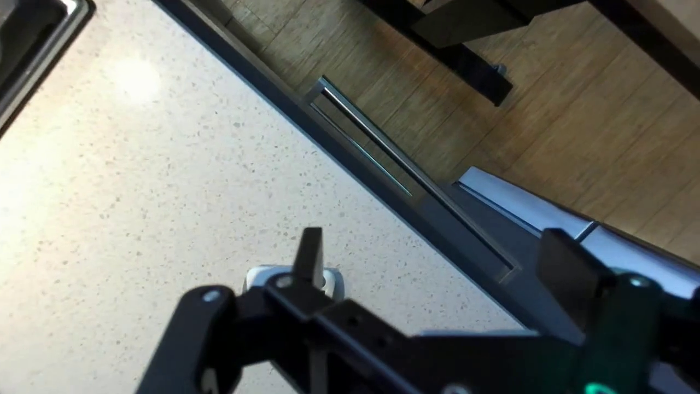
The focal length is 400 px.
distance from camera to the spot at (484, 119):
1.333 m
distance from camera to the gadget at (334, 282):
0.377 m
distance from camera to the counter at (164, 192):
0.348 m
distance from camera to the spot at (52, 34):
0.305 m
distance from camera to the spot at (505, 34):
1.270 m
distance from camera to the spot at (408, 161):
0.446 m
